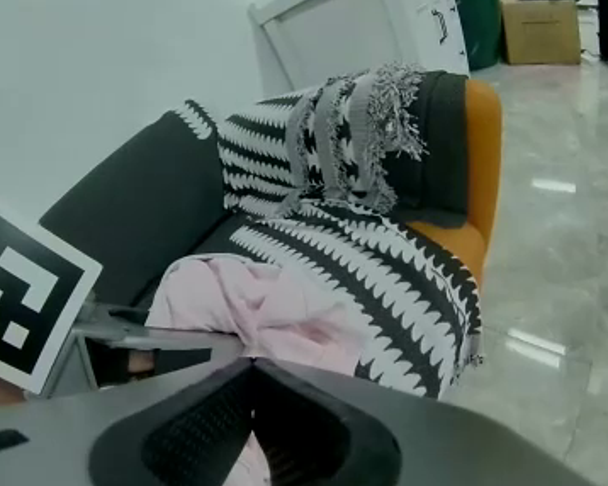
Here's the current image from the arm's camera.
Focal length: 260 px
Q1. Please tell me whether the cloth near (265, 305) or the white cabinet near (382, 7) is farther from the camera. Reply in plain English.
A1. Of the cloth near (265, 305) and the white cabinet near (382, 7), the more distant from the viewpoint is the white cabinet.

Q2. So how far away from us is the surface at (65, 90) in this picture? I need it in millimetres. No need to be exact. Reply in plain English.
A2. Along the camera's viewing axis, the surface at (65, 90) is 369 millimeters out.

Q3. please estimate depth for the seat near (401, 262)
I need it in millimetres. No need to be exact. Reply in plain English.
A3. The seat near (401, 262) has a depth from the camera of 319 millimeters.

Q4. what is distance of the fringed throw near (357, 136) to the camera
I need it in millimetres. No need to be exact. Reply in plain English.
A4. From the viewpoint of this photo, the fringed throw near (357, 136) is 354 millimeters away.

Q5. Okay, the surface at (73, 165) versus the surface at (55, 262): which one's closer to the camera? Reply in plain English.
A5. Looking at the surface at (73, 165) and the surface at (55, 262), what sits nearer the lens is the surface at (55, 262).

